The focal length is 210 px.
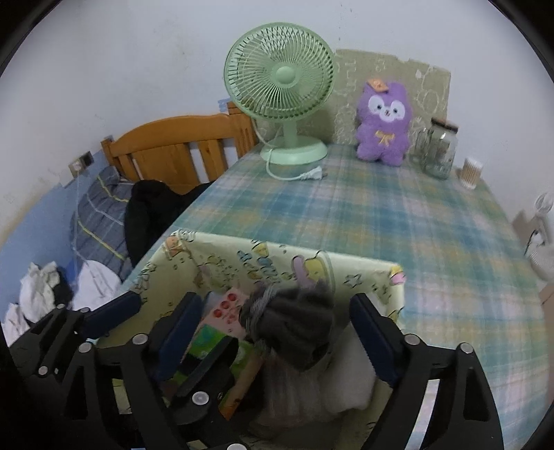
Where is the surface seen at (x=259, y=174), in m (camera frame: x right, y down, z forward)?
(-0.035, -0.139, 0.452)

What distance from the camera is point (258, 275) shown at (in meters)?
0.172

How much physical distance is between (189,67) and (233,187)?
1.650 feet

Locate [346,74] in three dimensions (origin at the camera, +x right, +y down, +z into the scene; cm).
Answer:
(18.4, -42.3, 40.8)

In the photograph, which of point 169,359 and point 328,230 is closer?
point 169,359

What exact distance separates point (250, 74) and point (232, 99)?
6.2 cm

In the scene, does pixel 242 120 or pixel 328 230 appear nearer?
pixel 328 230

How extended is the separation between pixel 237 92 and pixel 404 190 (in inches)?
14.80

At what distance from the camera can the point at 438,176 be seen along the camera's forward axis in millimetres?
386

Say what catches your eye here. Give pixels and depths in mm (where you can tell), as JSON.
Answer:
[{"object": "white fan", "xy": [542, 235]}, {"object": "plaid bench", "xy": [433, 242], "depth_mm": 261}]

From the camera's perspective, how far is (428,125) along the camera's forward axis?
40.5cm

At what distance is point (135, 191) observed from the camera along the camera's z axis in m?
0.637

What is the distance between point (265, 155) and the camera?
503mm

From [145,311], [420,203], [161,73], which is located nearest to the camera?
[145,311]

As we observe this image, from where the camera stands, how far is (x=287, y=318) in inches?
4.60

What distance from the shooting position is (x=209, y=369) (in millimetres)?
82

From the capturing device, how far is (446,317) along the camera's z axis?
7.03 inches

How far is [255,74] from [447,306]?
469mm
